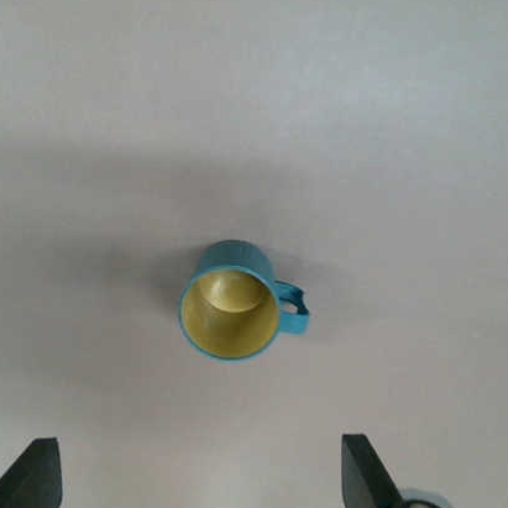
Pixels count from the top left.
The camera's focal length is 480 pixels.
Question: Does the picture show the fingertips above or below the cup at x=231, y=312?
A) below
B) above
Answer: A)

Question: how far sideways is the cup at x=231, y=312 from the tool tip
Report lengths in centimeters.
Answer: 1.3cm right.

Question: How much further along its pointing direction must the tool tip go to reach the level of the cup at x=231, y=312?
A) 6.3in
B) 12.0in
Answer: B)

